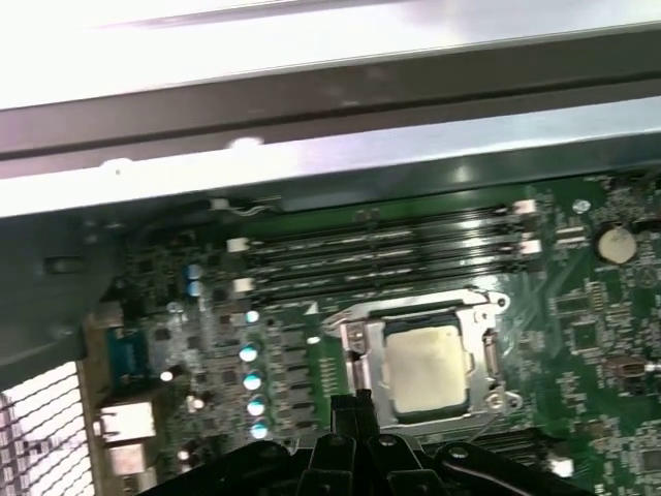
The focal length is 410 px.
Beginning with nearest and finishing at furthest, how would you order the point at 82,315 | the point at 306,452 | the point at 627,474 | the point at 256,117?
the point at 256,117 → the point at 306,452 → the point at 82,315 → the point at 627,474

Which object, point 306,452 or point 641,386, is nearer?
point 306,452

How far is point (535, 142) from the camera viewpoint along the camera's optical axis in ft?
0.244

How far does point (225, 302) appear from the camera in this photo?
0.725ft

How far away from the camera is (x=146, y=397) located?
0.197m

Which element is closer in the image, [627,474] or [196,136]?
[196,136]

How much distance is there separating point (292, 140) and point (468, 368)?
0.603ft

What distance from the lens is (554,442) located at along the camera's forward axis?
0.209 m

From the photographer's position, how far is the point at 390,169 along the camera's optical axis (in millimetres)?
77

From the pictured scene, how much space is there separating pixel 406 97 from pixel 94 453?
0.205m

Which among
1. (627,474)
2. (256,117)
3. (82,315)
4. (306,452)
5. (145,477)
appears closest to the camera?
(256,117)

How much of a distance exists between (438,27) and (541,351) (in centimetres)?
19.8

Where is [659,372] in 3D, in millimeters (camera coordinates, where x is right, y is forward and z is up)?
(185, 226, -67)

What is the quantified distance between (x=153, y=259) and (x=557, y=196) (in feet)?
0.733

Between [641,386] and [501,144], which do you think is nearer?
[501,144]

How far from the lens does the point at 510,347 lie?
0.736 feet

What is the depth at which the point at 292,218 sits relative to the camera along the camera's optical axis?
8.70 inches

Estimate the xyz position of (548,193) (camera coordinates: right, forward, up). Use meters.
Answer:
(0.122, 0.225, 0.032)

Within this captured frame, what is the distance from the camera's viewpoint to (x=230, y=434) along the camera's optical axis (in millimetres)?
221

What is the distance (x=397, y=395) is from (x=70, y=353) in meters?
0.158

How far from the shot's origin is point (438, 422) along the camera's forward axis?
220 mm

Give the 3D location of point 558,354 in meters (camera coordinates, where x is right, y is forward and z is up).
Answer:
(0.127, 0.225, -0.057)

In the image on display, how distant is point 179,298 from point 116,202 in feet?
0.514
